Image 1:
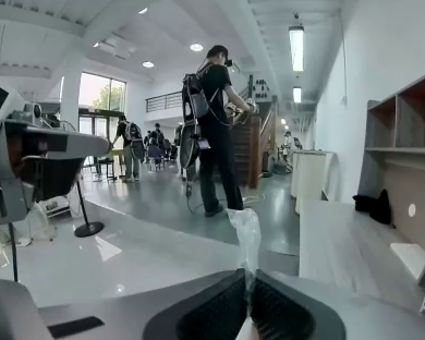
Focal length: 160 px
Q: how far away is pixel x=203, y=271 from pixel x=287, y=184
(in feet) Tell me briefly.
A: The distance is about 9.6 ft.
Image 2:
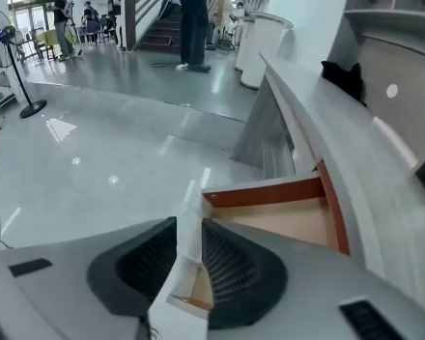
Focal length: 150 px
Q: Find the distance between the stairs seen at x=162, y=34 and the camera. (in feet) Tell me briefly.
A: I'd say 7.0 ft.
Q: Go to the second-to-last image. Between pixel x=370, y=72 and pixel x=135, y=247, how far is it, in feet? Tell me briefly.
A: Best guess: 8.7 ft.
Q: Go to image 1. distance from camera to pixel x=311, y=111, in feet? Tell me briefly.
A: 13.5 ft, roughly.
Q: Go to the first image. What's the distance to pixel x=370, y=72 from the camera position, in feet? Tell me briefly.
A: Looks like 2.5 ft.
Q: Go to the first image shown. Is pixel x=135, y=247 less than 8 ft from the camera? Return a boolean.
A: True
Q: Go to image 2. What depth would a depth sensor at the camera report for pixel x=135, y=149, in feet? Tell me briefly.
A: Its depth is about 3.3 ft.
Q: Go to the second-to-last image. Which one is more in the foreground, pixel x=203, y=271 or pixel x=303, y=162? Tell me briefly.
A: That's pixel x=203, y=271.
